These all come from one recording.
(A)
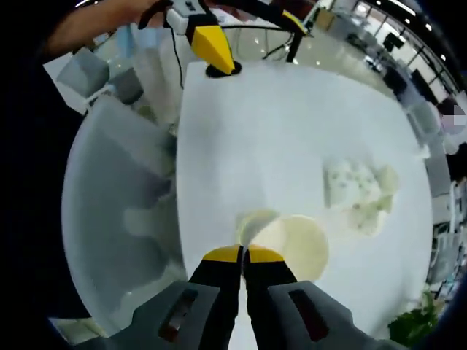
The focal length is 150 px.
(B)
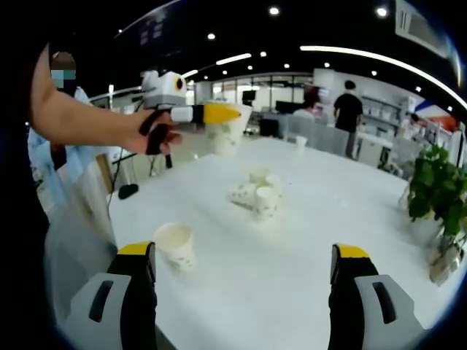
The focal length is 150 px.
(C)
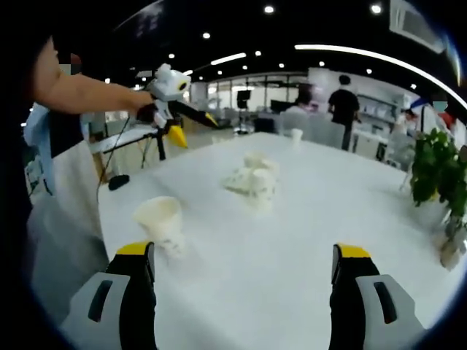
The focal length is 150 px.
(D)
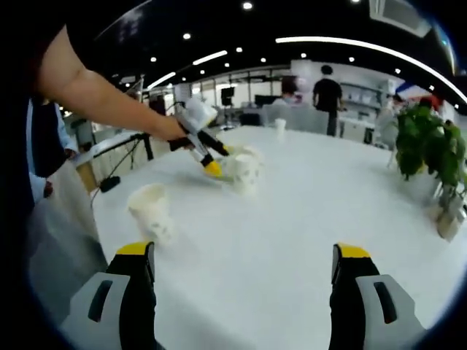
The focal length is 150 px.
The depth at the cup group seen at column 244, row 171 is 0.36m.
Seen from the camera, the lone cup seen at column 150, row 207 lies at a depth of 0.19m.
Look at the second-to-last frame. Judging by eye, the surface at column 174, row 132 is 0.25m from the camera.
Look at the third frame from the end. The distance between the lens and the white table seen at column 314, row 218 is 0.40m.
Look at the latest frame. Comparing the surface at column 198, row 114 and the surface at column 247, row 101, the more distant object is the surface at column 247, row 101.
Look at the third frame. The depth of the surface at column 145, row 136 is 0.54m.
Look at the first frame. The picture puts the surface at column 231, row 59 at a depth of 0.09m.
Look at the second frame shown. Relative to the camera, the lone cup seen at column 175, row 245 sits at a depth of 0.23m.
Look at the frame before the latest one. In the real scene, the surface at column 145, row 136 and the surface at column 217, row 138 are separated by 4.05m, point to point.
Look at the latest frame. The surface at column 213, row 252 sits 0.23m from the camera.
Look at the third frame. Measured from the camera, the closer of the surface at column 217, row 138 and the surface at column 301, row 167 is the surface at column 301, row 167.
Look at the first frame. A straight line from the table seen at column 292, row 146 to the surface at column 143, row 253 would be 0.37m long.
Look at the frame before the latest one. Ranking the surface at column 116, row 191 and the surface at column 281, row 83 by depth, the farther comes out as the surface at column 281, row 83.
